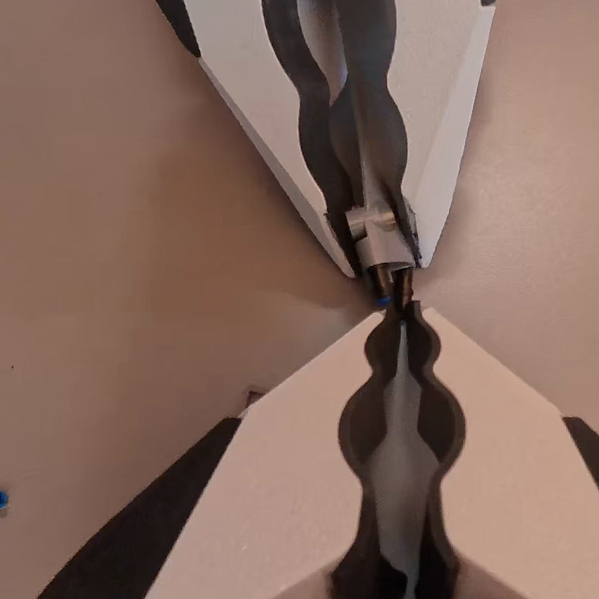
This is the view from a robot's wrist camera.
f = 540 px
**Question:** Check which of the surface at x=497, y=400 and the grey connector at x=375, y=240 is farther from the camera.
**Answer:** the grey connector at x=375, y=240

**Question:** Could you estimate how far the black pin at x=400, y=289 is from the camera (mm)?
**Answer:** about 147 millimetres

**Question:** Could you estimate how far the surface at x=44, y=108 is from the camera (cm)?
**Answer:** about 20.9 centimetres

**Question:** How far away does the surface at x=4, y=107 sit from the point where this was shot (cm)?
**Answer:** about 21.3 centimetres

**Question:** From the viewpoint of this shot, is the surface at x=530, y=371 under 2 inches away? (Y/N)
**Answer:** N

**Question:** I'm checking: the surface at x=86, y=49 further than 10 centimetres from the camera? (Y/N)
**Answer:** Y

